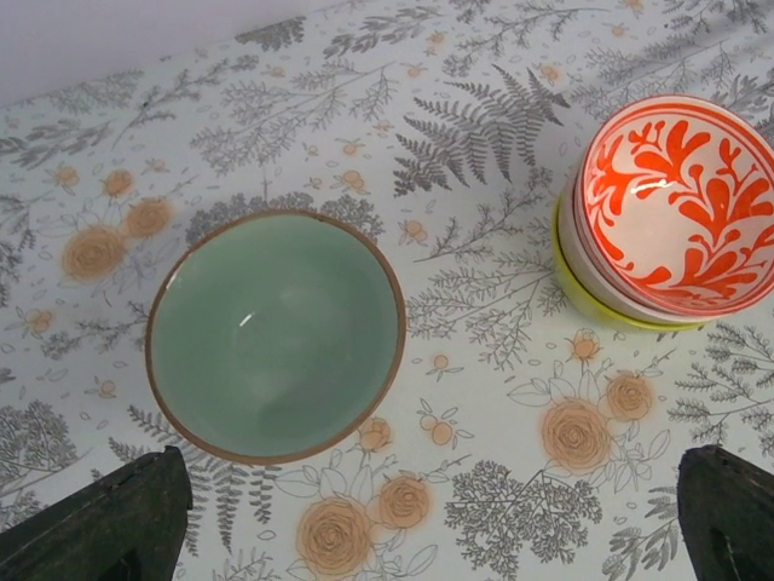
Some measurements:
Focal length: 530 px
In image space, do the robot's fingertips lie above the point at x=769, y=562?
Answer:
Yes.
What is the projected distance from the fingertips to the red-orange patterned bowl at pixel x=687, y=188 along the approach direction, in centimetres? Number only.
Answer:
22.8
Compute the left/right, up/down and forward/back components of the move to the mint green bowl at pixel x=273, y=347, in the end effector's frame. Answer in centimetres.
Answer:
8.2 left, 7.4 down and 16.6 forward
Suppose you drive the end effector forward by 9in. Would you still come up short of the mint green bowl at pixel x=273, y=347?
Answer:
No.
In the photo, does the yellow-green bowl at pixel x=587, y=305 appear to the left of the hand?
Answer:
No.
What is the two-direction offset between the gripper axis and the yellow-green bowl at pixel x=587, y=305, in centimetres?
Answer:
9.0 right and 6.3 down
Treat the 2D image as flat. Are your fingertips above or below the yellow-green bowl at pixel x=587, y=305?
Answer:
Below.
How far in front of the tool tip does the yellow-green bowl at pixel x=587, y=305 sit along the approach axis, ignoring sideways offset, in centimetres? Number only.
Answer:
19.6
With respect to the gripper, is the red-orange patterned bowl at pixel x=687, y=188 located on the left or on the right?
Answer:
right
